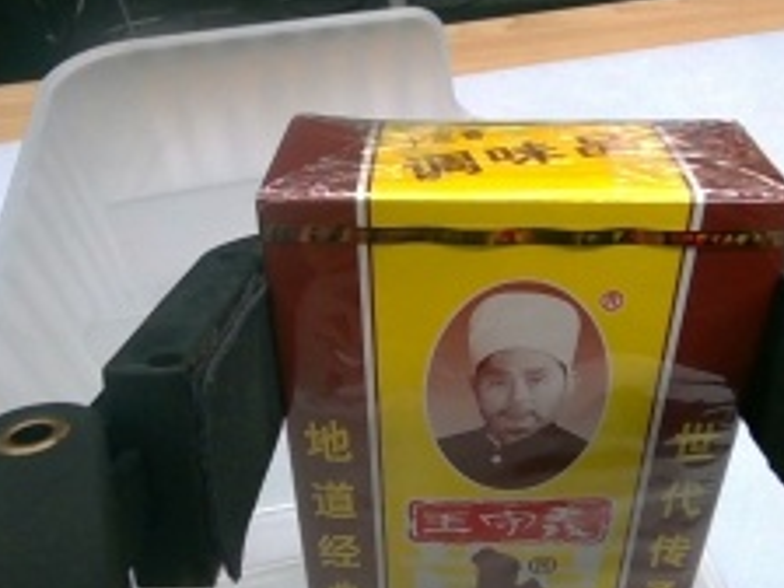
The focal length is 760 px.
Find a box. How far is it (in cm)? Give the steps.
Location: (523, 271)
Edge pixels: (288, 390), (736, 390)
Size in pixels = 736 - 288 = 448 px
Real size: about 5.1 cm
Distance = focal length * real size / size in pixels = 760 * 5.1 / 448 = 8.7 cm
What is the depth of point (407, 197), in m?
0.08
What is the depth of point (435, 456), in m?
0.09
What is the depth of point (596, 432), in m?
0.09
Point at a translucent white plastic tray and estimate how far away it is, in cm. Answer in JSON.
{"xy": [162, 113], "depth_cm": 25.4}
